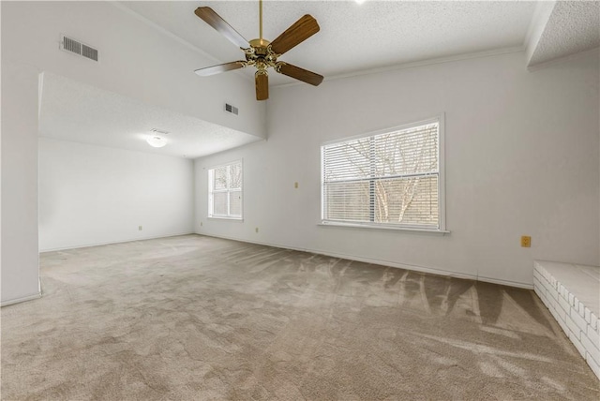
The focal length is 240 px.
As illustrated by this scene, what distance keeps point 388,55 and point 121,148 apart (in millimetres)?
6162

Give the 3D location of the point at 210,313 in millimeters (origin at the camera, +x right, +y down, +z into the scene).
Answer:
(-773, 976, 2035)

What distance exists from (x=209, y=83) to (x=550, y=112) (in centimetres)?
450

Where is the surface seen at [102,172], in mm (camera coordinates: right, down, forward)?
(-4587, -643, 5477)

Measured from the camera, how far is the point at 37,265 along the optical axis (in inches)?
93.0

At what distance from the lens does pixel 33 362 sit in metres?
1.40

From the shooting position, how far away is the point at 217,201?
6648 mm

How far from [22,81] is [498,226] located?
5251 mm

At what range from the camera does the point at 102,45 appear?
277 centimetres

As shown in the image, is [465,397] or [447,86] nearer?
[465,397]

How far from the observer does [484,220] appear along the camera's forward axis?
2.81 metres

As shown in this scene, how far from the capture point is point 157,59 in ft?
10.6

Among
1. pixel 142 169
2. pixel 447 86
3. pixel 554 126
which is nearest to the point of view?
pixel 554 126

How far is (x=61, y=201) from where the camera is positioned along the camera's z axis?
192 inches

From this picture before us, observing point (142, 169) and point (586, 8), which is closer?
point (586, 8)

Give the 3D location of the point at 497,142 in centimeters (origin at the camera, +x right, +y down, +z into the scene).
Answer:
(230, -67, 274)

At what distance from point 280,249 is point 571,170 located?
411 cm

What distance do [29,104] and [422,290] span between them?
442cm

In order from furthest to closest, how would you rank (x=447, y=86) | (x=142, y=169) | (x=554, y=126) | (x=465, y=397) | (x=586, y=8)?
(x=142, y=169) > (x=447, y=86) > (x=554, y=126) > (x=586, y=8) > (x=465, y=397)

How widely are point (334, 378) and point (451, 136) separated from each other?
3.03 meters

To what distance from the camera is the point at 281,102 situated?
15.8ft

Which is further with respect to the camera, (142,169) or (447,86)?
(142,169)

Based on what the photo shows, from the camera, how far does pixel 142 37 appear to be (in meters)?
3.09
